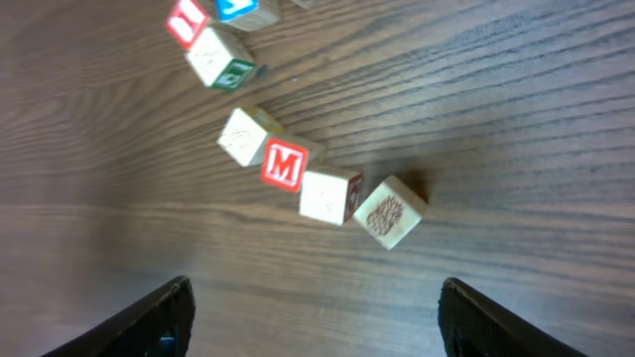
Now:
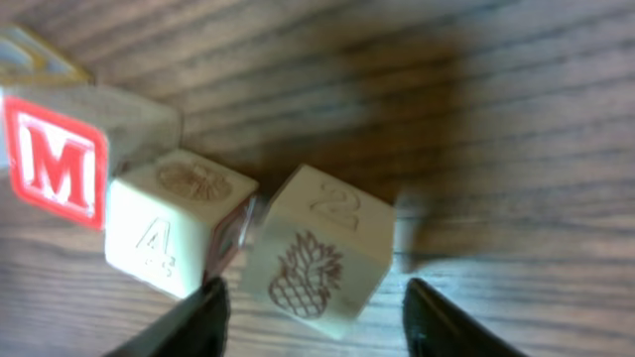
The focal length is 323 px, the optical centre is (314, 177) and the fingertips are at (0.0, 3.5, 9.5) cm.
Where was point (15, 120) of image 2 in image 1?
[271, 146]
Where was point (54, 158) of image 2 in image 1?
[283, 161]
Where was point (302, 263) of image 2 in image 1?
[386, 209]
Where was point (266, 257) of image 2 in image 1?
[372, 203]
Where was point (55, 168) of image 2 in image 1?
[282, 165]
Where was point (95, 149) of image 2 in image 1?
[302, 156]
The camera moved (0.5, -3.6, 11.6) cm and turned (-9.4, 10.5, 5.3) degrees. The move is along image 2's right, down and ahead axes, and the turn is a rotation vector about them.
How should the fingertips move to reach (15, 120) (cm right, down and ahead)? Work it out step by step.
In image 1: (271, 146)
Lens distortion: small
Corrected for the turn = (271, 146) rotated by (9.4, -10.5, -5.3) degrees = (201, 96)
Shift in x = 201 − 15 = 186 px
Pixels from centre = 201 − 314 = -113 px
Depth = (focal length × move right − pixels from centre × move ahead) / shift = (323 × 0.5 − (-113) × 11.6) / 186 = (161.5 − (-1310.8)) / 186 = 1472.3 / 186 = 7.9 cm
Right of the camera = (x − centre x) × depth / focal length = (15 − 314) × 7.9 / 323 = -7.3 cm
Down from the camera = (y − centre y) × depth / focal length = (120 − 177) × 7.9 / 323 = -1.4 cm
From the fingertips = (right, down, depth) − fingertips = (-7.3, -1.4, 7.9) − (0.0, 3.5, 9.5) = (-7.3, -4.9, -1.6) cm
Between the fingers? no
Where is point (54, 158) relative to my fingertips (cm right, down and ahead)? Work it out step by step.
In image 1: (283, 161)
Lens distortion: small
Corrected for the turn = (283, 161) rotated by (9.4, -10.5, -5.3) degrees = (216, 111)
Shift in x = 216 − 54 = 162 px
Pixels from centre = 216 − 314 = -98 px
Depth = (focal length × move right − pixels from centre × move ahead) / shift = (323 × 0.5 − (-98) × 11.6) / 162 = (161.5 − (-1136.8)) / 162 = 1298.3 / 162 = 8.0 cm
Right of the camera = (x − centre x) × depth / focal length = (54 − 314) × 8.0 / 323 = -6.4 cm
Down from the camera = (y − centre y) × depth / focal length = (158 − 177) × 8.0 / 323 = -0.5 cm
From the fingertips = (right, down, depth) − fingertips = (-6.4, -0.5, 8.0) − (0.0, 3.5, 9.5) = (-6.4, -4.0, -1.5) cm
Between the fingers? no
